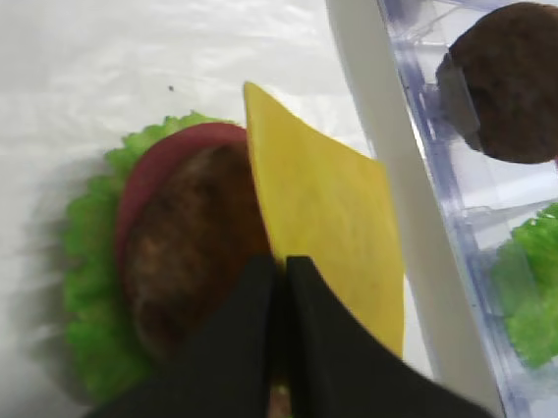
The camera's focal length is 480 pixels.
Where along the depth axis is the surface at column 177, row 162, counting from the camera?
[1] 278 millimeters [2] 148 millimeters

2

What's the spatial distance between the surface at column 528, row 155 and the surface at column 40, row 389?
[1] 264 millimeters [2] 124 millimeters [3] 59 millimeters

1

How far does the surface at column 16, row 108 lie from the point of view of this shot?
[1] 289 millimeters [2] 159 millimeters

2

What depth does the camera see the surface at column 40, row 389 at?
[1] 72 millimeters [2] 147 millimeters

2

